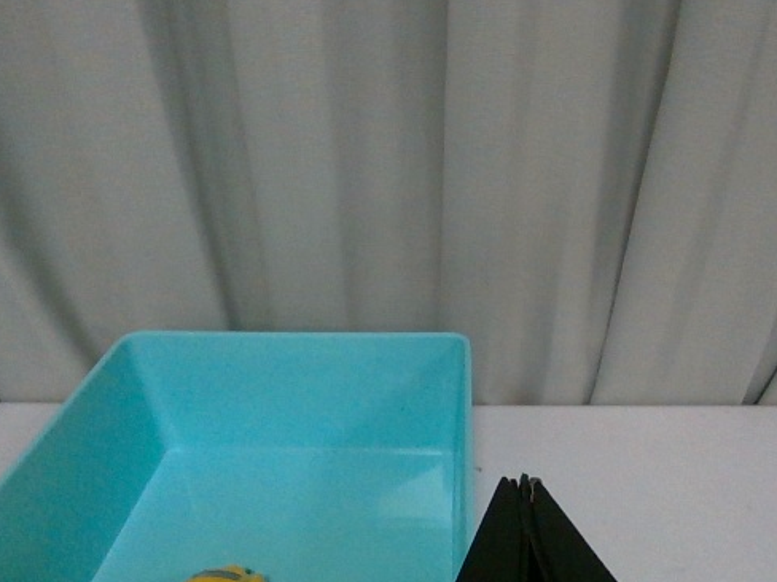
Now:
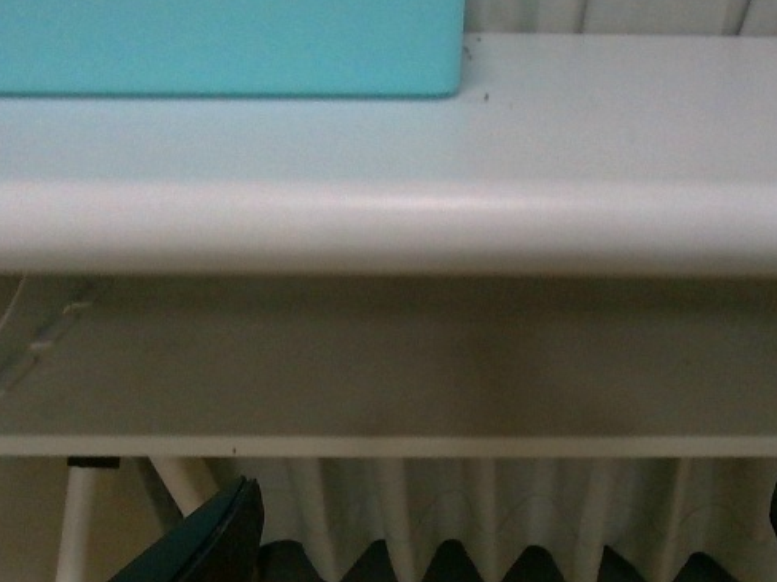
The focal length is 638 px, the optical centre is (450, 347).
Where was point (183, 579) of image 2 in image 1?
on the gripper
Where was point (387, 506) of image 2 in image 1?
hidden
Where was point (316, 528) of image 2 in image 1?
hidden
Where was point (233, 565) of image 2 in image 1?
on the gripper
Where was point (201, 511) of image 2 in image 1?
on the gripper
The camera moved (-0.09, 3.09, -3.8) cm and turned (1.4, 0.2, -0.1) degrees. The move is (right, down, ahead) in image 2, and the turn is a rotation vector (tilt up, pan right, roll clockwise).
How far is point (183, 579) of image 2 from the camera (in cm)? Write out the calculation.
Match in image 1: it moves with the camera, so can't triangulate
Estimated depth ≈ 7.6 cm
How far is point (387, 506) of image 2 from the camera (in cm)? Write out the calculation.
Match in image 1: hidden, so can't triangulate
Estimated depth ≈ 81.1 cm
